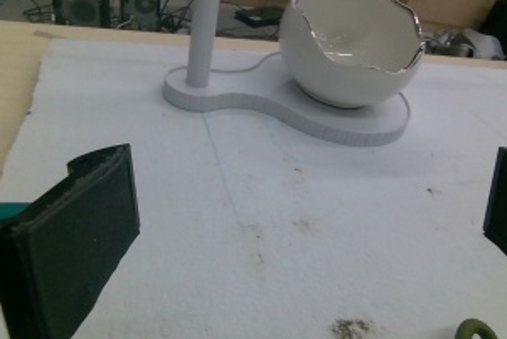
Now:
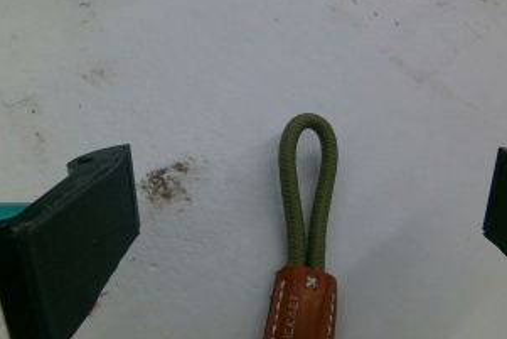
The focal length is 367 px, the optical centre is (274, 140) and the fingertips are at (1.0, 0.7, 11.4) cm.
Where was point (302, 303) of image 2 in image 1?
out of view
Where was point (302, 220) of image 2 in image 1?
out of view
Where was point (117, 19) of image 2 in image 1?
[319, 188]
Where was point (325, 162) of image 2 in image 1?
out of view
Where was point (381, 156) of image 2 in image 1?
out of view
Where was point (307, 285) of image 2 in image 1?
out of view
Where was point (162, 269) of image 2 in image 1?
out of view
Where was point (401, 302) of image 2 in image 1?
out of view
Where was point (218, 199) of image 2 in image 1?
out of view
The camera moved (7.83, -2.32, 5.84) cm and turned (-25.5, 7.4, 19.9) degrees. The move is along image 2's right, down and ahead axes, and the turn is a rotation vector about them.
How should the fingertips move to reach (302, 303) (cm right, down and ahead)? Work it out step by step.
Same point in image 1: out of view, so can't triangulate
Depth ≈ 12.6 cm
Right of the camera = (x - centre x) * depth / focal length = (302 - 274) * 12.6 / 367 = 1.0 cm
Down from the camera = (y - centre y) * depth / focal length = (303 - 140) * 12.6 / 367 = 5.6 cm
From the fingertips = (right, down, depth) - fingertips = (1.0, 5.6, 12.6) - (1.0, 0.7, 11.4) = (0.0, 4.9, 1.2) cm
Is that point where the fingertips would close? no
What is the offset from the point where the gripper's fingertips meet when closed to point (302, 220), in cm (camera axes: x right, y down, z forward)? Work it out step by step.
Same point in image 1: out of view, so can't triangulate
Depth ≈ 14.6 cm
Right of the camera = (x - centre x) * depth / focal length = (302 - 274) * 14.6 / 367 = 1.1 cm
Down from the camera = (y - centre y) * depth / focal length = (220 - 140) * 14.6 / 367 = 3.2 cm
From the fingertips = (right, down, depth) - fingertips = (1.1, 3.2, 14.6) - (1.0, 0.7, 11.4) = (0.1, 2.5, 3.2) cm
Is that point where the fingertips would close? no
